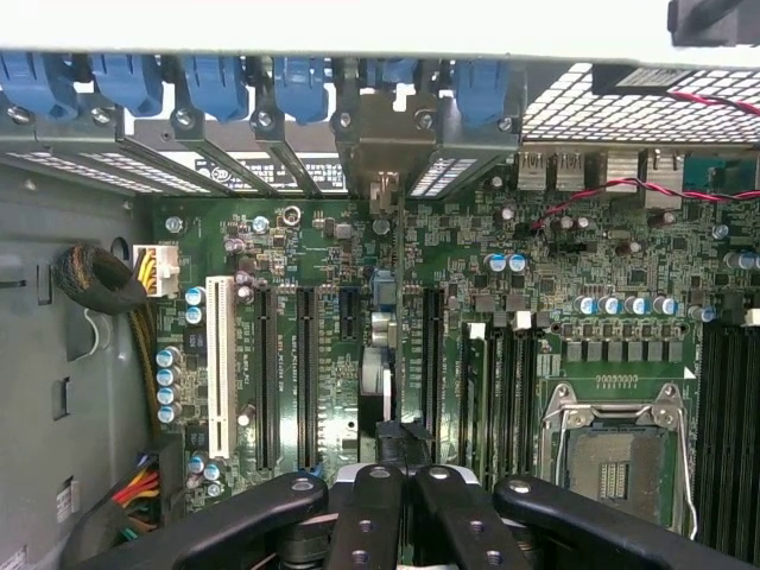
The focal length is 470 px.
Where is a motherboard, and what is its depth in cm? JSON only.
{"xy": [539, 344], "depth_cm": 23.4}
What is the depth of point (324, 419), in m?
0.234
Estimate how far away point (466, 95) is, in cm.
10.8
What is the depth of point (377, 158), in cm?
13.7
